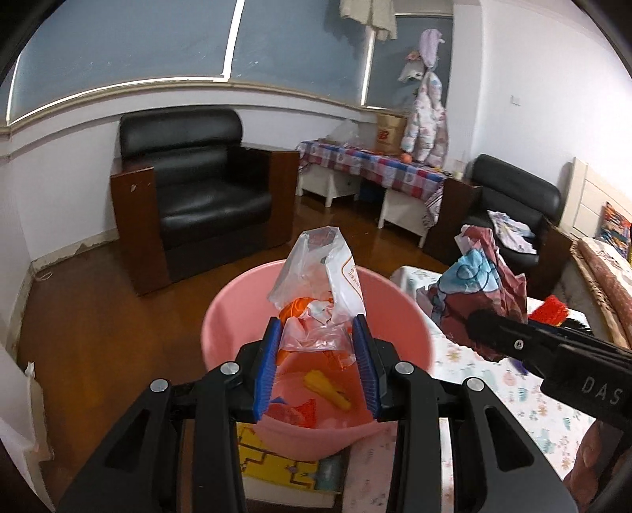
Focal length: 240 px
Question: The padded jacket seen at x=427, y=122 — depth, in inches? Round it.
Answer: 57in

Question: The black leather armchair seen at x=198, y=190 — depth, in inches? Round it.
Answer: 42in

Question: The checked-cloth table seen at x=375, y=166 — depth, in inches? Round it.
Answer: 63in

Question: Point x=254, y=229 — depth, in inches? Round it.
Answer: 46in

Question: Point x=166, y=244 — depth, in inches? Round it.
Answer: 33in

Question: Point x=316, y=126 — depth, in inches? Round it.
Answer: 79in

